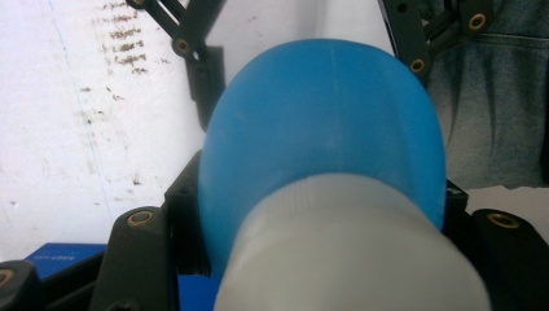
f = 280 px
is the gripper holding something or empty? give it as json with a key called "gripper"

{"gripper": "holding something"}

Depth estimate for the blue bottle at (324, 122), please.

Around 7.9 cm

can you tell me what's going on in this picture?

a black jointed gripper is holding a rounded blue object with a whitish end above a white surface with dark marks, with some denim off to the right.

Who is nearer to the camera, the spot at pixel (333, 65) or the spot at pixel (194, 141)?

The spot at pixel (333, 65)

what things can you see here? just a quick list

blue and whitish rounded object, black gripper parts, marked white surface, denim, flat blue item

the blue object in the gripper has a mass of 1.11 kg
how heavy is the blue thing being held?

1.11 kg

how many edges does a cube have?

a cube has 12 edges.

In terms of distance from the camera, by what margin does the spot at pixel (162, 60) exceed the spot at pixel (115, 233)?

Around 17.6 cm

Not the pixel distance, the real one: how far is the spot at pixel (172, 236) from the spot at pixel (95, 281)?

Around 2.3 cm

